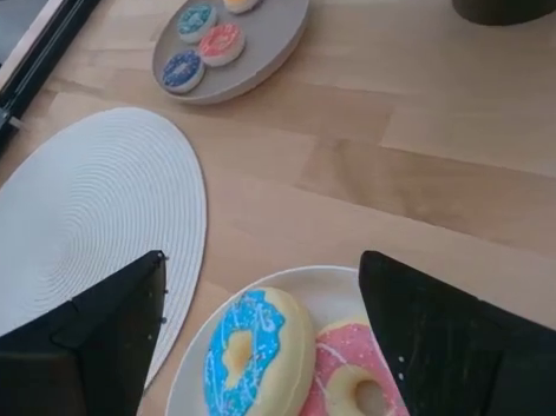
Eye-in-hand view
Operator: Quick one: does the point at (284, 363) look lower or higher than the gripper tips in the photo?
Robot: Lower.
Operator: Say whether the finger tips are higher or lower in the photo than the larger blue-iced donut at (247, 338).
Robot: Higher.
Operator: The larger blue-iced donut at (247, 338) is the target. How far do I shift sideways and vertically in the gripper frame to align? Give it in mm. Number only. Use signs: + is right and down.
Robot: [-5, 93]
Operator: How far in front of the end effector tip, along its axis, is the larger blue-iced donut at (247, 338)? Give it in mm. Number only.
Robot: 81
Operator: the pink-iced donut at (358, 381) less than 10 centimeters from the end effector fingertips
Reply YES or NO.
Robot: NO.
